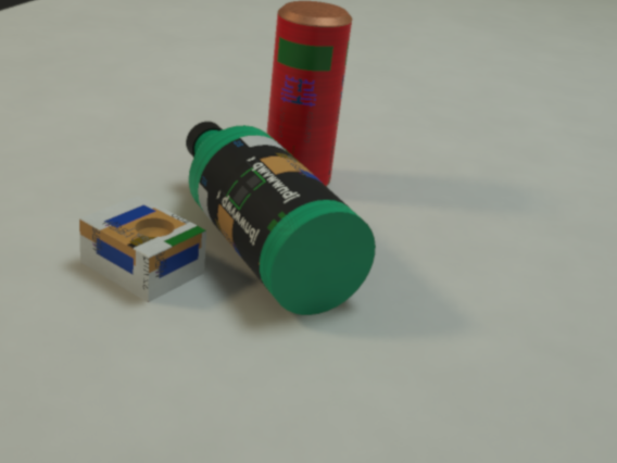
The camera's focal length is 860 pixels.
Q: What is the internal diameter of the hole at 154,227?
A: 24 millimetres
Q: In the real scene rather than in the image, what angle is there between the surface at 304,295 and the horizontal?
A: 90 deg
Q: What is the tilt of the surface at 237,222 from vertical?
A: 11 deg
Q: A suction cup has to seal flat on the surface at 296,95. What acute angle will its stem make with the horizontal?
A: 0 deg
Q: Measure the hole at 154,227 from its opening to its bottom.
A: 7 millimetres
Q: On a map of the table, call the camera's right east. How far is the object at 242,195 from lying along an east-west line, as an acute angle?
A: 62 deg
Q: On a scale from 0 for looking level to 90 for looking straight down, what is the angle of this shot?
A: 29 deg
